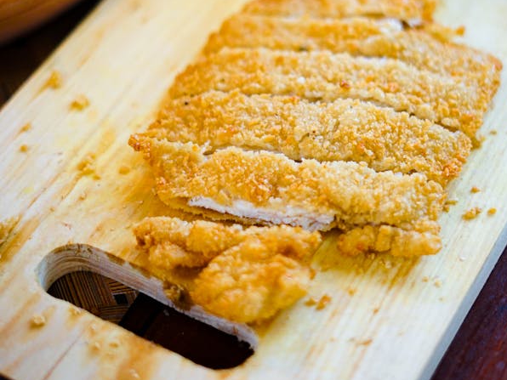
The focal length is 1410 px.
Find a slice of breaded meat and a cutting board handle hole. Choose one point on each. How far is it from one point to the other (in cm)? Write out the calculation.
Slice of breaded meat: at (316, 131), depth ≈ 59.2 cm
Cutting board handle hole: at (138, 310), depth ≈ 57.2 cm
Offset in the image plane ≈ 10.2 cm
Depth offset = 59.2 − 57.2 = 2.0 cm
Total distance = √(offset in the image plane² + depth offset²) = √(10.2² + 2.0²) = 10.4 cm
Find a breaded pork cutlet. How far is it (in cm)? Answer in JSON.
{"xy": [314, 127], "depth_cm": 59.2}
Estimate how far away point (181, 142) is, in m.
0.596
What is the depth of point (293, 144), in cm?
58.9
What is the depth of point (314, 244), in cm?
56.0
